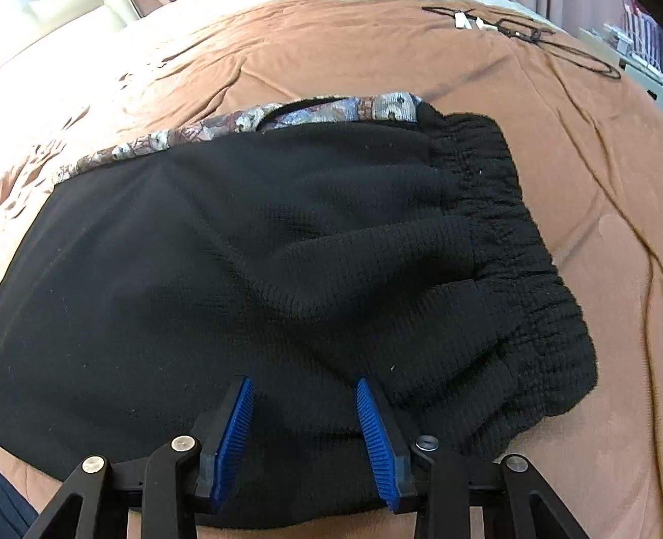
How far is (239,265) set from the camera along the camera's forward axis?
0.167 meters

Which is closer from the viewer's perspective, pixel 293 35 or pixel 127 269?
pixel 127 269

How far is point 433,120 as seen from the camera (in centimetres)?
20.6

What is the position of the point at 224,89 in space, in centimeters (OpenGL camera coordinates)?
(-13.7, 24.8, -37.5)

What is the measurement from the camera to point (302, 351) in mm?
148

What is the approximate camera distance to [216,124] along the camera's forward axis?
0.877ft

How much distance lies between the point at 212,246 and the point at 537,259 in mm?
182

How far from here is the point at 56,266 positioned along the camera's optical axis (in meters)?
0.212

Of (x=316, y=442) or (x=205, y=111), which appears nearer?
(x=316, y=442)

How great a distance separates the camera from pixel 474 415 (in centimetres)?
11.8

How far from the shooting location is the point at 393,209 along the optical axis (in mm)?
180

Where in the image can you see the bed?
[614, 204]

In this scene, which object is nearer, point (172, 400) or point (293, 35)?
point (172, 400)

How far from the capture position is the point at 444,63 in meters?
0.312

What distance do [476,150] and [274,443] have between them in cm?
20.6

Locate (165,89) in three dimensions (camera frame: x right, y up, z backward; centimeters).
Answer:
(-27.2, 31.8, -44.2)

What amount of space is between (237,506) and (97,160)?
39.1 centimetres

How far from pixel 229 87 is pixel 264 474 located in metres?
0.444
